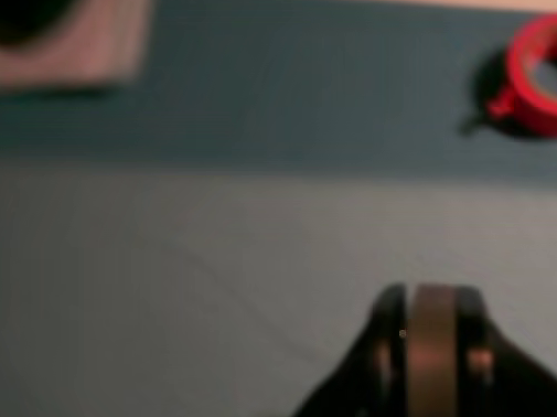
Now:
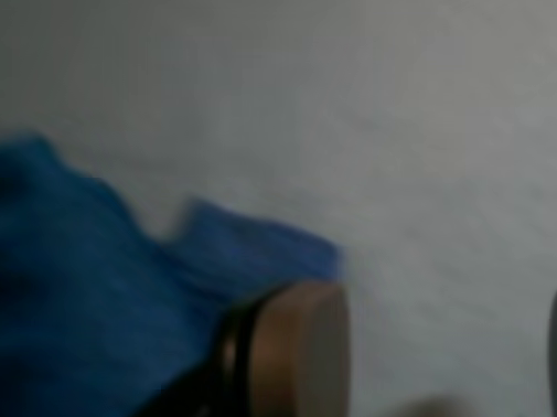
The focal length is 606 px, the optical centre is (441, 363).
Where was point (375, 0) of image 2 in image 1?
[532, 266]
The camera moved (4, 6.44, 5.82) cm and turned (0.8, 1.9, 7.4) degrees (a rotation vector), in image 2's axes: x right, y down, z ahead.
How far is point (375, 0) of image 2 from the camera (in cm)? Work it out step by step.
In image 1: (532, 266)
Lens distortion: small
Corrected for the turn = (532, 266) rotated by (-0.8, -1.9, -7.4) degrees = (499, 265)
Shift in y = 265 − 0 = 265 px
Pixels from centre = 265 − 363 = -98 px
Depth = (focal length × move down − pixels from centre × move ahead) / shift = (606 × 6.44 − (-98) × 5.82) / 265 = (3902.64 − (-570.36)) / 265 = 4473 / 265 = 16.9 cm
